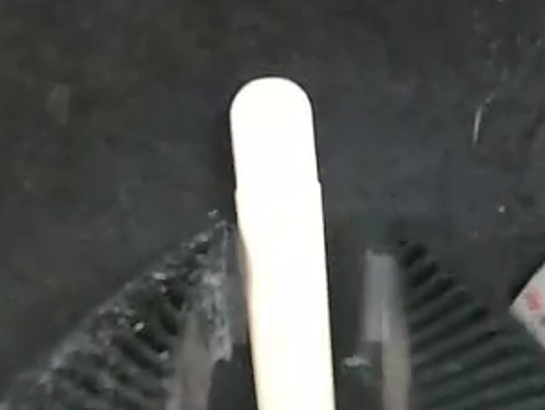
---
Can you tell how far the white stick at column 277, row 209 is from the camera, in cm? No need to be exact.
12

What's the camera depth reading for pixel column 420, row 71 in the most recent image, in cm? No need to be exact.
12

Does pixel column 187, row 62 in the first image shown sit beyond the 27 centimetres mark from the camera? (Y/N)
N

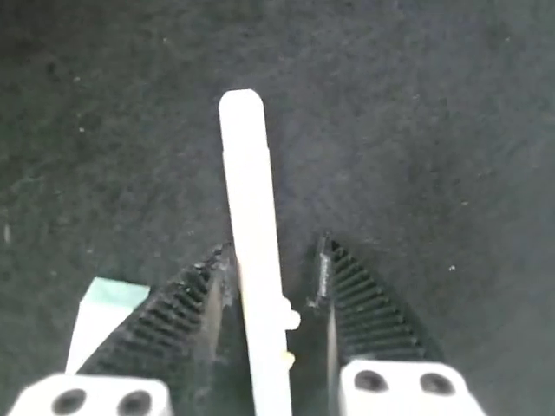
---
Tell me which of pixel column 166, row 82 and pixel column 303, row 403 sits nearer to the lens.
pixel column 166, row 82

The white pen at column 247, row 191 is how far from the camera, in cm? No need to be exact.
11

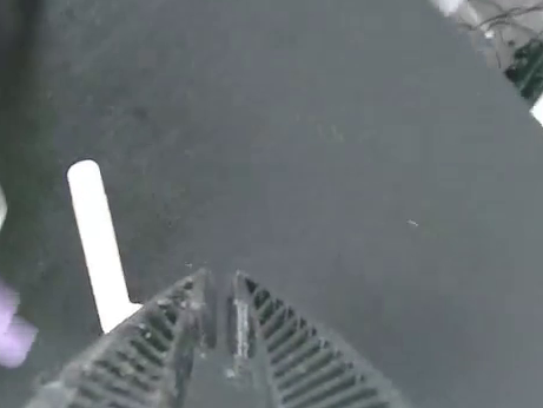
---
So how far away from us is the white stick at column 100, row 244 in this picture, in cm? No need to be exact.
24

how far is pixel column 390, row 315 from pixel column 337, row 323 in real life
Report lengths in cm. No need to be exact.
3

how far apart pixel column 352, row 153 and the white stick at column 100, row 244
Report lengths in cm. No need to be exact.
13

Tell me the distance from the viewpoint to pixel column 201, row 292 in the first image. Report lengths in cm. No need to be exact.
12

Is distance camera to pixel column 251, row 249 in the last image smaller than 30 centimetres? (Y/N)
Y

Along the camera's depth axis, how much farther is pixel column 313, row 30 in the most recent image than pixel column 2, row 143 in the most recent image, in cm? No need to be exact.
5

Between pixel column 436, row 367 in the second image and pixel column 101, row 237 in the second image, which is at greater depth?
pixel column 101, row 237 in the second image

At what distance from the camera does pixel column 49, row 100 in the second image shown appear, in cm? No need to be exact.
10

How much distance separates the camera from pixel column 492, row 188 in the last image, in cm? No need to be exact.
30

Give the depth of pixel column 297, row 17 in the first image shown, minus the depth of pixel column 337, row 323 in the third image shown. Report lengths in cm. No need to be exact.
-15

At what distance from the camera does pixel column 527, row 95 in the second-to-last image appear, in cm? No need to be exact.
12

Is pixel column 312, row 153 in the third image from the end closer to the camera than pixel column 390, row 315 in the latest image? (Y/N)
Y

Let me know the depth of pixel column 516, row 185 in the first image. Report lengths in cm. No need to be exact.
13

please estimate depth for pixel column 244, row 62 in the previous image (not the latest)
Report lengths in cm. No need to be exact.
11

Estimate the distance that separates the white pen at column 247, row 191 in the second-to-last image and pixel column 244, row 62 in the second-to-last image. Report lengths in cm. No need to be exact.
4

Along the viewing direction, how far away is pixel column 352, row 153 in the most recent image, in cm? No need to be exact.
28

